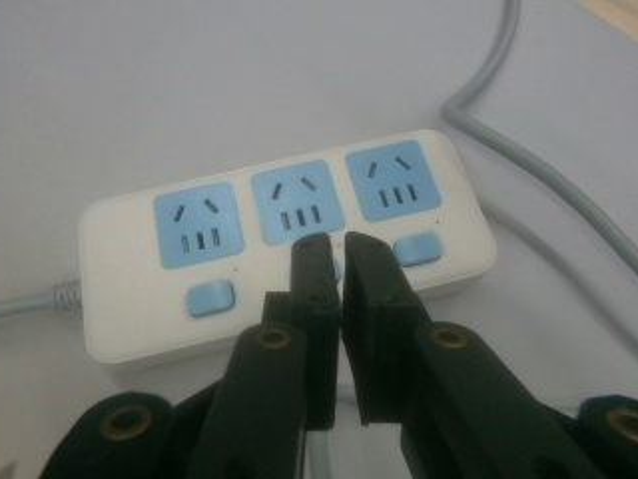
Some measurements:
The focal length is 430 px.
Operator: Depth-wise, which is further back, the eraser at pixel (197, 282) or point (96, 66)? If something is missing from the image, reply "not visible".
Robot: not visible
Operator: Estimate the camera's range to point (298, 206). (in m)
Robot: 0.180 m
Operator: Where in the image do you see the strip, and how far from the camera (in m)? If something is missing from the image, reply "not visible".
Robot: (176, 328), 0.162 m
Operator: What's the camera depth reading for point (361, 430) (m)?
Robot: 0.181 m
